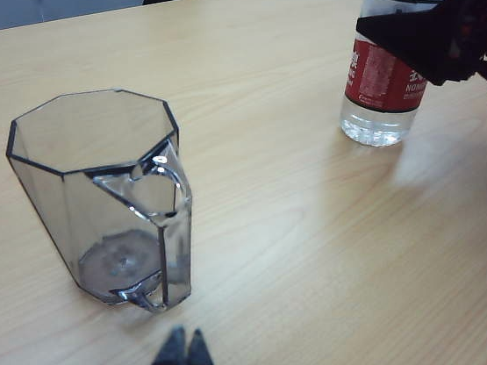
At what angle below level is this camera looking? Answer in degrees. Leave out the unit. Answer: 38
